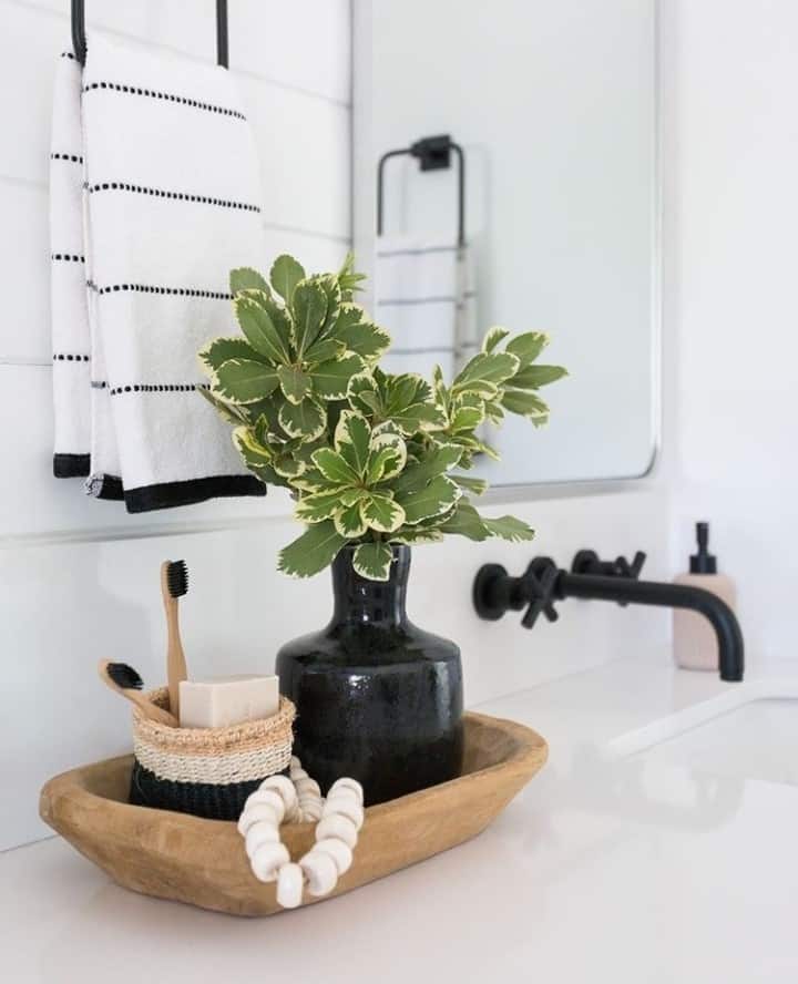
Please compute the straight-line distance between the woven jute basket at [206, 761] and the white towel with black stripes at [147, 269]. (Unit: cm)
~40.5 centimetres
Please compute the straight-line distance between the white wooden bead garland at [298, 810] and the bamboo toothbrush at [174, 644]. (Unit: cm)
~17.2 centimetres
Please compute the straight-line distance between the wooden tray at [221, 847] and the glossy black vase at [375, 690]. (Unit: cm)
~19.7 centimetres
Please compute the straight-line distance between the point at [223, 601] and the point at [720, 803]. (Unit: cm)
~46.1 centimetres
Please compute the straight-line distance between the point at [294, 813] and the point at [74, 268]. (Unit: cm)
~47.7 centimetres
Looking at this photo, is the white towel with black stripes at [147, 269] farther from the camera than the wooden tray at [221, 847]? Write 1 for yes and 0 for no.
1
